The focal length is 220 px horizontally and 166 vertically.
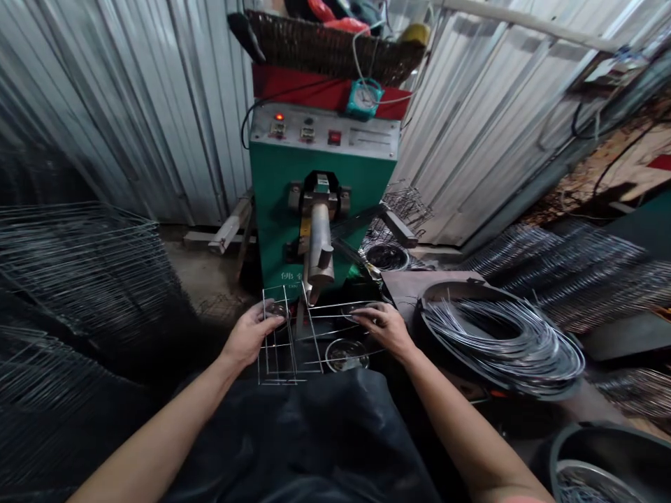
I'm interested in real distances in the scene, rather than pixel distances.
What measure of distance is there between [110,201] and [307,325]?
1.42 meters

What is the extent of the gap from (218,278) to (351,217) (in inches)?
39.12

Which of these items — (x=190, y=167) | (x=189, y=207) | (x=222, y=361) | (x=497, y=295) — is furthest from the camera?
(x=189, y=207)

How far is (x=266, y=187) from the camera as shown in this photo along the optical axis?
581 mm

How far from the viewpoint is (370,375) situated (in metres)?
0.48

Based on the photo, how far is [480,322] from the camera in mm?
711

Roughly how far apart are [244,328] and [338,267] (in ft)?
1.75

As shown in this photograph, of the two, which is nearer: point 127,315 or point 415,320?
point 127,315

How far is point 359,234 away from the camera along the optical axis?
2.402 ft

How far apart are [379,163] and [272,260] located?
54.8cm

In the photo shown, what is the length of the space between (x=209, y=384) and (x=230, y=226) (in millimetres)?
386

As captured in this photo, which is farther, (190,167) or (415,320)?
(190,167)

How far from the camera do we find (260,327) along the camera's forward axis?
0.34m

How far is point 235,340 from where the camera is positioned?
31.8 centimetres

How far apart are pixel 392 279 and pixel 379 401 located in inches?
19.56

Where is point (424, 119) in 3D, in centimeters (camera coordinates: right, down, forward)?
(38.8, -76.4, 100.3)

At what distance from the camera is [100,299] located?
0.47 meters

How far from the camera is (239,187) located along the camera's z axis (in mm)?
1193

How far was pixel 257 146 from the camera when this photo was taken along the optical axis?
505 millimetres

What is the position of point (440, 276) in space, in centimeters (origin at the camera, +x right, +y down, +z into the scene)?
(42.2, 13.6, 90.6)

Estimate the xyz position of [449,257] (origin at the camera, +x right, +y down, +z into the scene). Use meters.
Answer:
(0.914, 0.065, 1.814)

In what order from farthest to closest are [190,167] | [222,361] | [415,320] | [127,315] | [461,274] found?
[190,167] > [461,274] > [415,320] > [127,315] > [222,361]

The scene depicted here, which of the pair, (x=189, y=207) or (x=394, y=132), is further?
(x=189, y=207)
